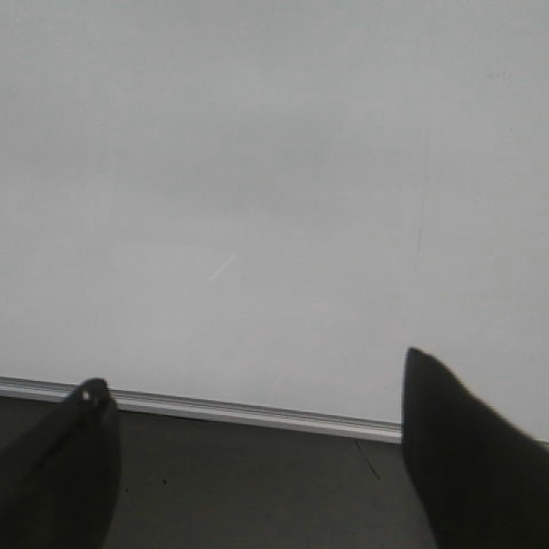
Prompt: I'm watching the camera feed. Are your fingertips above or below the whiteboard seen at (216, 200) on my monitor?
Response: below

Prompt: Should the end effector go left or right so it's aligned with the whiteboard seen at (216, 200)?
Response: left

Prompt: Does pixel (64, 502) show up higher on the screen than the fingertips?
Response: no

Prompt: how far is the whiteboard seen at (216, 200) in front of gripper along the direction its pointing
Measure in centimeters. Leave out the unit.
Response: 22.4

